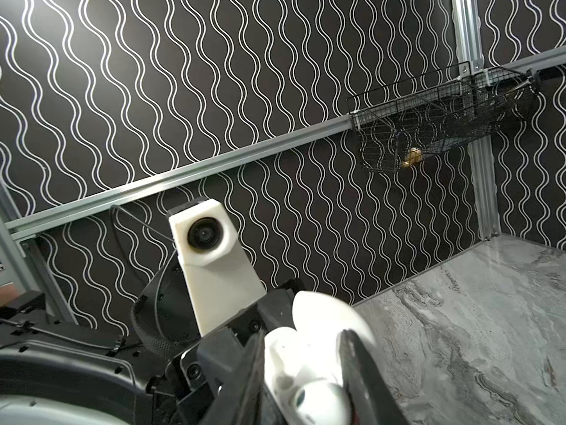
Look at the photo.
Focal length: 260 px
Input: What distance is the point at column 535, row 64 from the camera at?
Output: 48.0 centimetres.
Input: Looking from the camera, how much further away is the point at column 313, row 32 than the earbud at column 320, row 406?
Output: 44.5 centimetres.
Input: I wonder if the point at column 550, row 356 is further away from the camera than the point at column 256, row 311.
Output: Yes.
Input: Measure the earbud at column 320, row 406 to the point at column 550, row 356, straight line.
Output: 50.4 centimetres.
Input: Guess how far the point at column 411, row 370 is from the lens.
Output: 42.8 centimetres.
